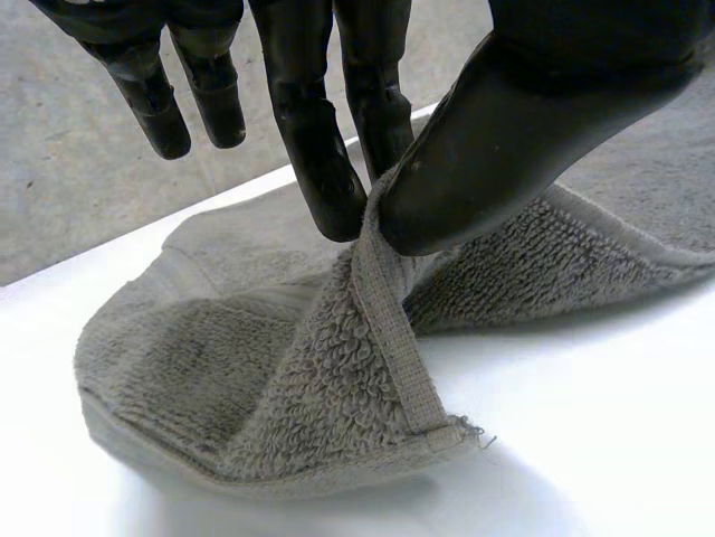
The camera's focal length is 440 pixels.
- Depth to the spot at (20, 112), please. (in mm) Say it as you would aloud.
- Five hundred nineteen millimetres
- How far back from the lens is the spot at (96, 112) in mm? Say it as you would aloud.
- Five hundred sixty-six millimetres
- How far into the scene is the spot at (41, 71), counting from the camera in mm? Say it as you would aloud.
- Five hundred twenty-four millimetres
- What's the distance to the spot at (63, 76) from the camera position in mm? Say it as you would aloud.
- Five hundred thirty-seven millimetres
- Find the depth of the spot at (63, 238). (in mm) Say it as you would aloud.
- Five hundred sixty-six millimetres
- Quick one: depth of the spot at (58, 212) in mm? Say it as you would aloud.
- Five hundred fifty-eight millimetres
